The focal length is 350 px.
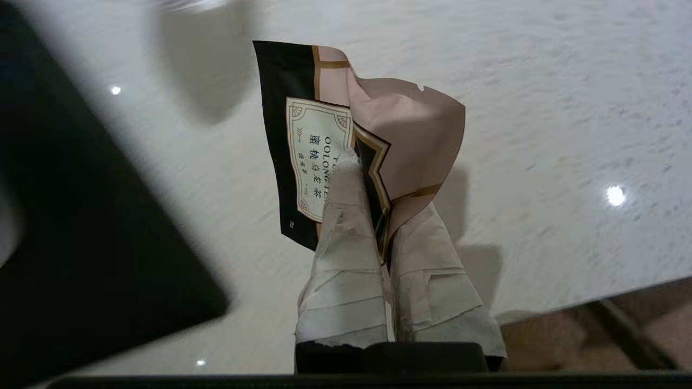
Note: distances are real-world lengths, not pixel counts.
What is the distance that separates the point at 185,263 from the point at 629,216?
0.284 meters

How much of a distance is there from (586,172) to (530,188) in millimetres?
28

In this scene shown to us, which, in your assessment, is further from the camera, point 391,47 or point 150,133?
point 150,133

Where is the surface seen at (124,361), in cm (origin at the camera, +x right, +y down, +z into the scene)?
(-20.3, 15.0, 31.3)

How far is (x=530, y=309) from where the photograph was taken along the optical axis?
220 millimetres

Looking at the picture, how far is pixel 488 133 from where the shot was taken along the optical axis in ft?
0.612

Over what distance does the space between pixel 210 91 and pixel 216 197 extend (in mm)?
69

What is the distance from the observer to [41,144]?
238 millimetres

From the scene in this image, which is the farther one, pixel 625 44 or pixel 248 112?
pixel 248 112

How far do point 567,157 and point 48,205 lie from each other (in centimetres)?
34.8

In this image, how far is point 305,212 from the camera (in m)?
0.146

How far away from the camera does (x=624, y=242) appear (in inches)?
7.64

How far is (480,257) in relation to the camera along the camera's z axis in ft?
0.700

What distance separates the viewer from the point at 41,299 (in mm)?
298

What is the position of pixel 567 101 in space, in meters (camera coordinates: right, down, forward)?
(0.111, -0.047, 0.174)

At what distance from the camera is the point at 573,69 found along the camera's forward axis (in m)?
0.169

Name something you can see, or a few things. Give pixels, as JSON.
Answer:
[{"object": "pink-beige tea sachet", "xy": [367, 124]}]
